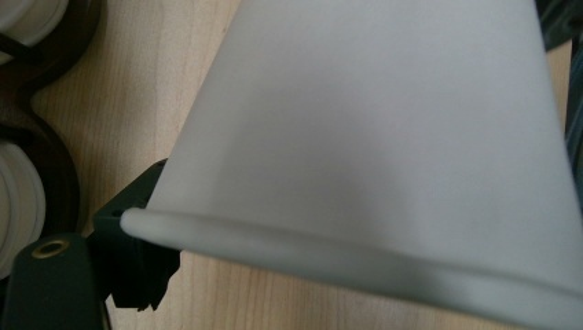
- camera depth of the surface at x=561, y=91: 0.19 metres
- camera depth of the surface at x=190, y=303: 0.15 metres
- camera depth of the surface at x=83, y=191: 0.15 metres
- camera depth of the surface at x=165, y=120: 0.15 metres
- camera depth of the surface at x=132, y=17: 0.15 metres
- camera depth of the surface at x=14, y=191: 0.12 metres
